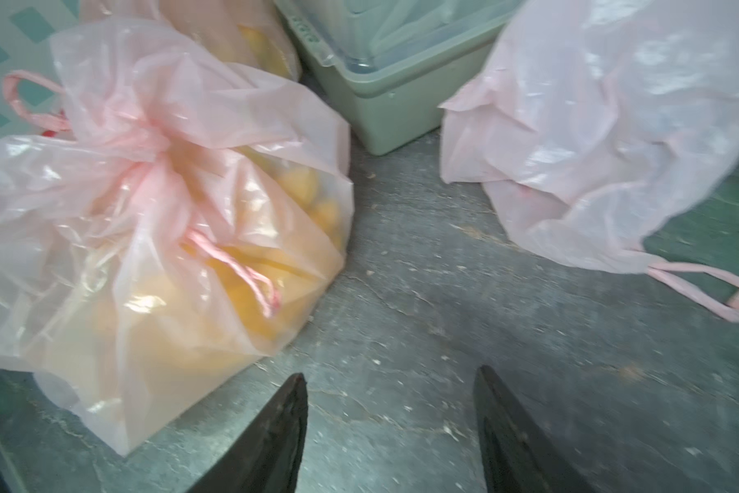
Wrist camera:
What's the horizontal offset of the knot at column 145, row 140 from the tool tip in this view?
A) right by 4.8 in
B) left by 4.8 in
B) left by 4.8 in
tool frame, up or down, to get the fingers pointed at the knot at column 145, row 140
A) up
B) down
A) up
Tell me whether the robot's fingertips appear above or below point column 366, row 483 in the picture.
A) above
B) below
A) above
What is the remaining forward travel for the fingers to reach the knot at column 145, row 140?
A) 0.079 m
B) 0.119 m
A) 0.079 m
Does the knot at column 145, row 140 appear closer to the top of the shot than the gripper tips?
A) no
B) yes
B) yes
